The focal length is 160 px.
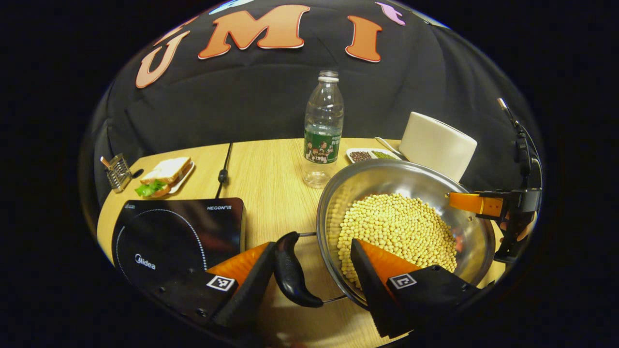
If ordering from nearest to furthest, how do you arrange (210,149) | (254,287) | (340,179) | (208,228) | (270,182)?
(254,287)
(208,228)
(340,179)
(270,182)
(210,149)

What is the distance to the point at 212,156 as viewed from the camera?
39.6 centimetres

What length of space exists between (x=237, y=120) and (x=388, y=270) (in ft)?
1.810

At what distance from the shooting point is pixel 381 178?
252 millimetres

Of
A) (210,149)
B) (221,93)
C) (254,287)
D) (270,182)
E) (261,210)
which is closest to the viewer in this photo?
(254,287)

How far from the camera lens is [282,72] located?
0.379 metres

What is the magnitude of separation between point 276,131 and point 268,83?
0.194 metres

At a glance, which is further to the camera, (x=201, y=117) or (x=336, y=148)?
(x=201, y=117)

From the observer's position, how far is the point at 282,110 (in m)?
0.466

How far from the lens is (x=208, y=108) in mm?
381

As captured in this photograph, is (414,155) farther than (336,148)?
Yes

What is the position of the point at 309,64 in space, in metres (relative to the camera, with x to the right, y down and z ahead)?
(0.000, -0.412, 0.377)

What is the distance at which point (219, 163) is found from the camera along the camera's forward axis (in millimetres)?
368

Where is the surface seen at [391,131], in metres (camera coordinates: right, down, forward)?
(0.381, -0.234, 0.616)

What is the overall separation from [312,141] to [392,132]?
562 mm

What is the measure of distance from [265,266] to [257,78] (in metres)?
0.522

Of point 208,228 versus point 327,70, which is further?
point 327,70

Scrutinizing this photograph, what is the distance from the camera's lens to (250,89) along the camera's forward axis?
0.389m

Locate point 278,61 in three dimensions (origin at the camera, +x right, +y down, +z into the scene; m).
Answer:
(-0.098, -0.406, 0.347)

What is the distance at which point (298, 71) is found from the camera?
38.8 centimetres

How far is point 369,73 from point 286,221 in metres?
0.613

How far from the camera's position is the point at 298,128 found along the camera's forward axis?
52.4 centimetres

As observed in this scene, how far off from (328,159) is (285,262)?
0.638 feet
